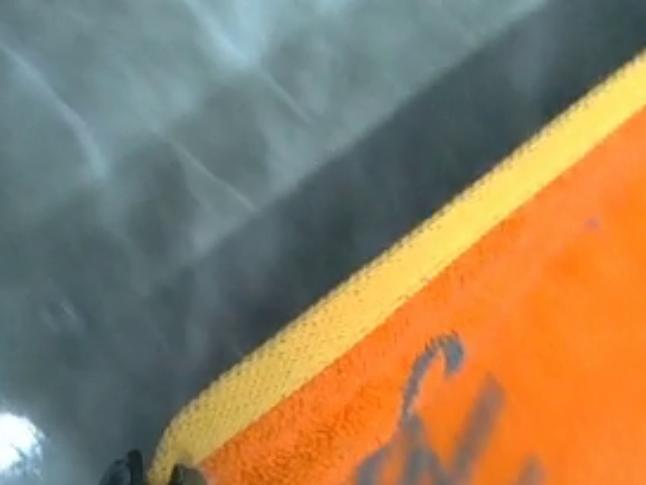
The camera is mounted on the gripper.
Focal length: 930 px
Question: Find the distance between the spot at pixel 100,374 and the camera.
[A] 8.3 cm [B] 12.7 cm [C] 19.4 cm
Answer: C

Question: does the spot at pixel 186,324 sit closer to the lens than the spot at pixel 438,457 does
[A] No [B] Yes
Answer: B

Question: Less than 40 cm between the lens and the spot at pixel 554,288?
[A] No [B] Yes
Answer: B

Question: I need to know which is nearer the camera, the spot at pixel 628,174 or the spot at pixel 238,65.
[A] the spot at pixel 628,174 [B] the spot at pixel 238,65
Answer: B

